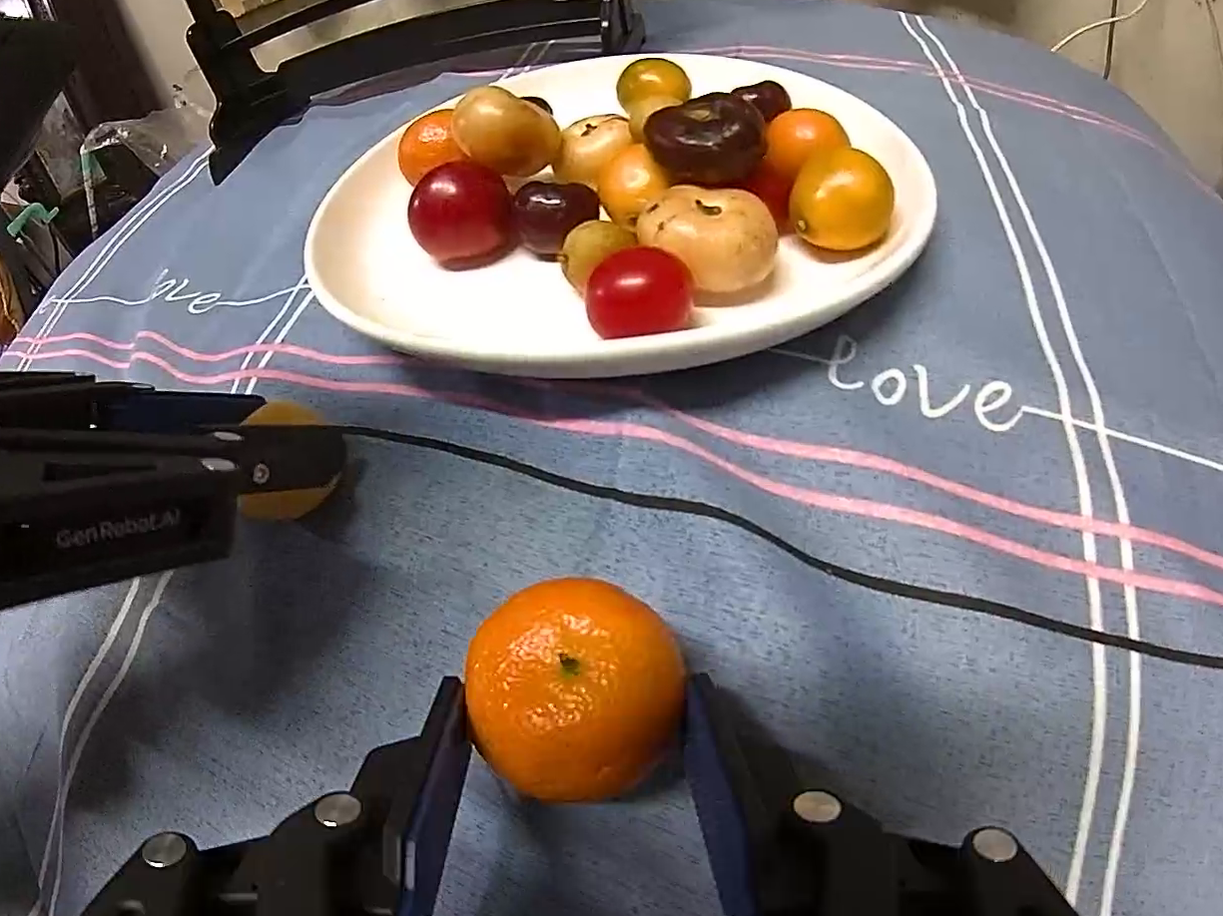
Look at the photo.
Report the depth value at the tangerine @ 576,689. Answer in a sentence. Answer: The range from the camera to the tangerine @ 576,689 is 4.1 inches.
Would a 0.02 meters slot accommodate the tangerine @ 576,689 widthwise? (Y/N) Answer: N
